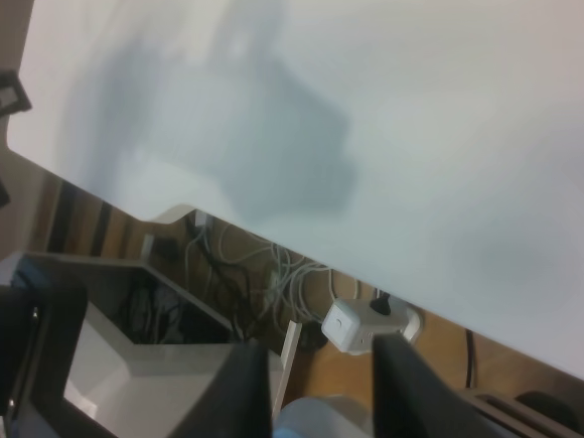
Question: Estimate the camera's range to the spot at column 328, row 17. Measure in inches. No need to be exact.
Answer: 12 inches

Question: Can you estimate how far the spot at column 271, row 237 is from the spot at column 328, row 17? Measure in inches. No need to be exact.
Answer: 5 inches

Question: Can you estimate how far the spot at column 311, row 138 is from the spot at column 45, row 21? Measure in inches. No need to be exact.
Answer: 18 inches

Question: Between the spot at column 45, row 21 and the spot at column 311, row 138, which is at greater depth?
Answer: The spot at column 45, row 21

